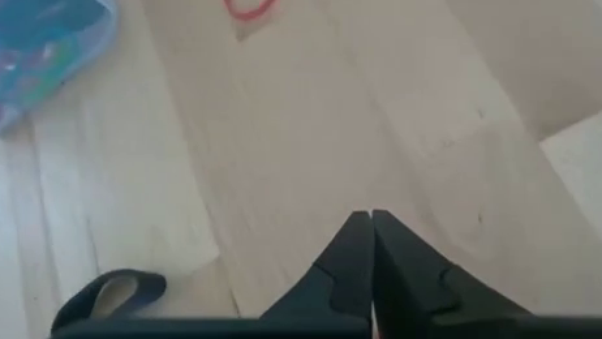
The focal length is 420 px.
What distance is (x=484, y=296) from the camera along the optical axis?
2.47 inches

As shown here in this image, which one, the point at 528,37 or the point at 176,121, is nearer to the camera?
the point at 528,37

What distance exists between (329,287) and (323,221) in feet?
0.369

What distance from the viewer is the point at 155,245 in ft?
0.684

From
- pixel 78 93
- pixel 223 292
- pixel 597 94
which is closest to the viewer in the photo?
pixel 597 94

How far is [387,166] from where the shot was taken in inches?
6.83

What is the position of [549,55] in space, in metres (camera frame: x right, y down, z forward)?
(0.098, -0.045, 0.159)

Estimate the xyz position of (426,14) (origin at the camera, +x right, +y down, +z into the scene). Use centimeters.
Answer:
(5.6, -6.8, 18.3)

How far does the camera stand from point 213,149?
0.209 metres

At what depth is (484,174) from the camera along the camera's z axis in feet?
0.518

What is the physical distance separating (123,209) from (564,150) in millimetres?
203

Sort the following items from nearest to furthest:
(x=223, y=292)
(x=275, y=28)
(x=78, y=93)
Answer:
(x=223, y=292) < (x=275, y=28) < (x=78, y=93)

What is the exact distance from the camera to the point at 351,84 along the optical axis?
7.43 inches

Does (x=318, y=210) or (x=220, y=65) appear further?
(x=220, y=65)

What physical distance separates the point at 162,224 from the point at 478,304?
176 millimetres

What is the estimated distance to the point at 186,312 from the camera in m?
0.194

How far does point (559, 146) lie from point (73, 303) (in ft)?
0.703

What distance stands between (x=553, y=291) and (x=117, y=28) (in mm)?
259

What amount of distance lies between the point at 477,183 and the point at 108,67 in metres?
0.211

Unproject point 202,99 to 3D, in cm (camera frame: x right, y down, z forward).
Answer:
(-5.0, -3.6, 21.9)

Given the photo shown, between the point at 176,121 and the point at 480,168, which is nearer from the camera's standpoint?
the point at 480,168

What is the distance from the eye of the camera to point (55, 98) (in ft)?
0.859

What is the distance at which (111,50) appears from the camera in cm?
25.3
